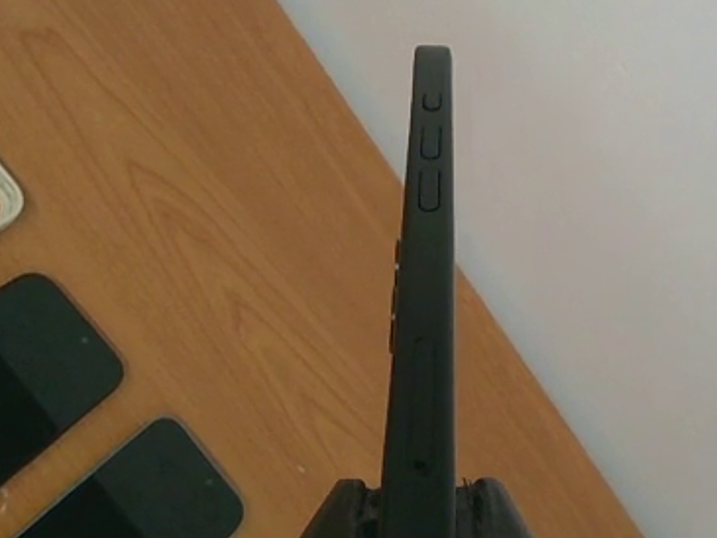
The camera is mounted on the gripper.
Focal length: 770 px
If you measured from the camera, would the dark phone at (421, 271) or the spot at (321, 381) be closer?
Answer: the dark phone at (421, 271)
How far does the spot at (623, 403) sit from the dark phone at (421, 271) in mm?
Answer: 530 millimeters
What's the camera depth reading for the spot at (281, 114) in mm?
Answer: 543 millimeters
Find the distance between the spot at (582, 69) and the camera. Report lengths in mm.
Answer: 484 millimeters
the depth at the spot at (28, 211) in mm?
Answer: 402 millimeters
Out of the spot at (623, 403) and the spot at (279, 277), which is closer in?
Answer: the spot at (279, 277)
So how far is the spot at (281, 114) from the spot at (279, 277) in mm?
Answer: 127 millimeters
Using depth, how far is the spot at (301, 266) from the spot at (582, 69) in mm?
Answer: 221 millimeters
